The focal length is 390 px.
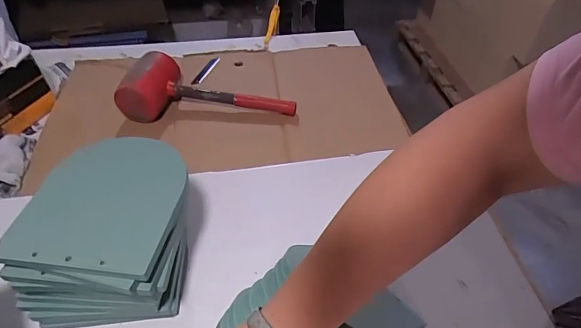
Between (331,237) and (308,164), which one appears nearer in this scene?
(331,237)

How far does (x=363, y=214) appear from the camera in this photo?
10.17 inches

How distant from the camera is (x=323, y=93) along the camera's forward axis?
988mm

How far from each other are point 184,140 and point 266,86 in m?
0.279

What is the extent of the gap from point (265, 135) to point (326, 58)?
1.031 ft

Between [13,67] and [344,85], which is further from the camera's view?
[344,85]

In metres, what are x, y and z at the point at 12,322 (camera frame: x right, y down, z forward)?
(-0.320, 0.185, 0.469)

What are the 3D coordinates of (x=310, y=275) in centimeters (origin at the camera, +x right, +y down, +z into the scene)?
(1.4, 7.6, 25.9)

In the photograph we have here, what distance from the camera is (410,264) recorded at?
0.266 m

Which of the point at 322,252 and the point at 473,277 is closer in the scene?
the point at 322,252

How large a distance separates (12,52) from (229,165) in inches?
16.08

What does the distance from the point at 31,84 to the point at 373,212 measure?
726 millimetres

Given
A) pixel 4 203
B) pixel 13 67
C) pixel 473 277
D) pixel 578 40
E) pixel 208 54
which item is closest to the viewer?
pixel 578 40

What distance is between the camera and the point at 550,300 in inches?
19.18

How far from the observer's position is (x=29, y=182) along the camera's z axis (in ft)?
2.320

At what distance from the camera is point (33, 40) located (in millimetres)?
1580

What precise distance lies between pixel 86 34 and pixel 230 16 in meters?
0.706

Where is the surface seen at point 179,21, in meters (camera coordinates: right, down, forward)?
(-0.543, -0.697, 2.059)

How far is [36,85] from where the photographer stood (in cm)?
75.6

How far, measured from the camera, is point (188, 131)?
0.763 m

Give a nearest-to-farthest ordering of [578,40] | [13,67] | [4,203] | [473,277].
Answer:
[578,40]
[473,277]
[4,203]
[13,67]

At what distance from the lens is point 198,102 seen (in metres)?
0.762

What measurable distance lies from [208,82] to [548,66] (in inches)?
31.03
